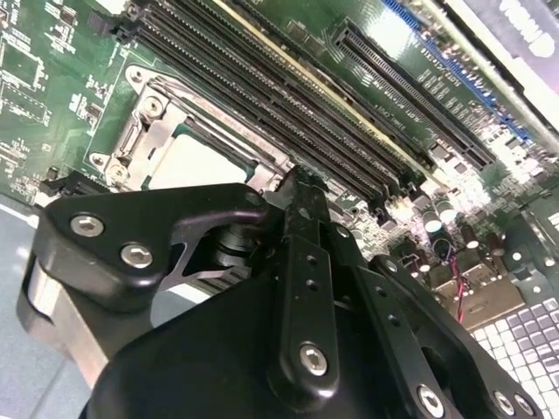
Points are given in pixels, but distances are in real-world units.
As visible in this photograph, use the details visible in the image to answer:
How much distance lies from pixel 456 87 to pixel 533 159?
56 millimetres

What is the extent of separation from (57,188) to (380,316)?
17.2 centimetres

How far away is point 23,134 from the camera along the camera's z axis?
17.7cm

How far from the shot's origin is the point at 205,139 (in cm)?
16.2

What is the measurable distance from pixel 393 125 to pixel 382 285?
8.9 centimetres

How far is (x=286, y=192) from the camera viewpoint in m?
0.148

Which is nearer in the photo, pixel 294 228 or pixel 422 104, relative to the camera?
pixel 294 228

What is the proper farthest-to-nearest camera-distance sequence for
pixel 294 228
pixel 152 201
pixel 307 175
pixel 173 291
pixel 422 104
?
pixel 173 291 → pixel 307 175 → pixel 422 104 → pixel 294 228 → pixel 152 201

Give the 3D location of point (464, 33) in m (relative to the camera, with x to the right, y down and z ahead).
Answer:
(0.038, -0.035, 0.069)

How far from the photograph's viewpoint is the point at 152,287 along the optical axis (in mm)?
68

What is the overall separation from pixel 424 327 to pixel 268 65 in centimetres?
11.1

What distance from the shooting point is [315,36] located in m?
0.135

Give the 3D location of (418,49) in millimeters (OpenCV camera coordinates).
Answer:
(55, -62, 134)

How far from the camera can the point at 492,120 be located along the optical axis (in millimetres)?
150

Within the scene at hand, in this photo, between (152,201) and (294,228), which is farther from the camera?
(294,228)

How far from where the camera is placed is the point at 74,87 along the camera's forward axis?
15.8cm

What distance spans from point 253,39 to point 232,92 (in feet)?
0.079

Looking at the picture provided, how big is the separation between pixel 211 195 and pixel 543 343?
165 millimetres

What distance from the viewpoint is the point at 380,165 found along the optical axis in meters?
0.167

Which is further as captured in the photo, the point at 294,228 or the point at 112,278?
the point at 294,228

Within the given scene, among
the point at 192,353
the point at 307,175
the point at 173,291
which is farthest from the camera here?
the point at 173,291

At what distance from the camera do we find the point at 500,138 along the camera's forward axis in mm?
155

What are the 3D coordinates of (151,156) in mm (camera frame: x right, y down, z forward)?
(-62, -25, 170)
